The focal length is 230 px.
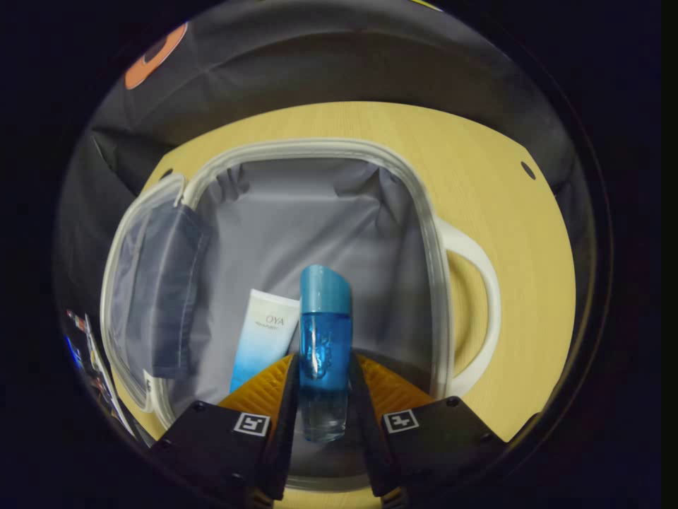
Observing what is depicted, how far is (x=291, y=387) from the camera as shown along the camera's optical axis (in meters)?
0.100

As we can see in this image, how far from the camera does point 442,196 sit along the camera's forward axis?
297 mm

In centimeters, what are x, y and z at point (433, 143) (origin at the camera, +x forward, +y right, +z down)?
(35.2, 17.3, -23.1)

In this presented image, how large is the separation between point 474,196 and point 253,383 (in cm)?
36.3

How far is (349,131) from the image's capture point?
1.241 feet

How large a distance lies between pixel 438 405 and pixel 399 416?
19mm

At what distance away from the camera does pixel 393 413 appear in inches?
2.74

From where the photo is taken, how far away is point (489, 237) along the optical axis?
26.6cm

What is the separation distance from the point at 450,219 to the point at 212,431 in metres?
0.326

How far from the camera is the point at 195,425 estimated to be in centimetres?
5.0

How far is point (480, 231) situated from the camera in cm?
27.0

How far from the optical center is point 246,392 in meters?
0.088

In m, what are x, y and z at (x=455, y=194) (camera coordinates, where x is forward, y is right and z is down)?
(0.298, 0.170, -0.101)

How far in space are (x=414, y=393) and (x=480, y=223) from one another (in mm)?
275

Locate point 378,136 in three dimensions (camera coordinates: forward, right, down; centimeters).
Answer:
(36.5, 7.5, -24.1)

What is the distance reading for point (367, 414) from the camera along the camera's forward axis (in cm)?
7.5

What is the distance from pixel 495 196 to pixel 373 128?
255 mm
